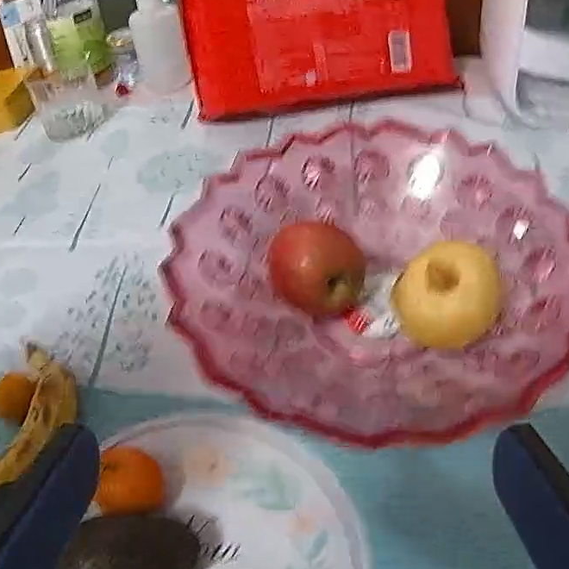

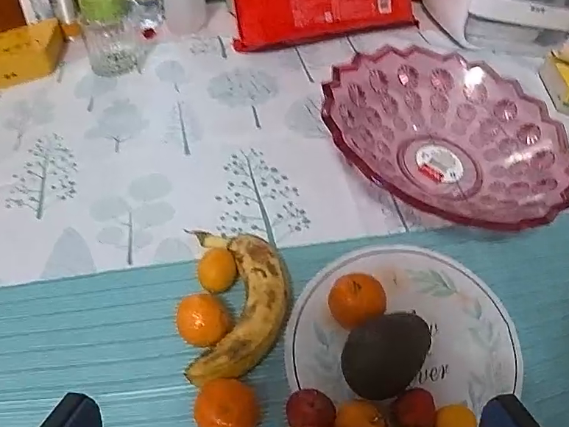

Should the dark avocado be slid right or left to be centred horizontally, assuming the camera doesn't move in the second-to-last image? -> Right.
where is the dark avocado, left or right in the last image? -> Right.
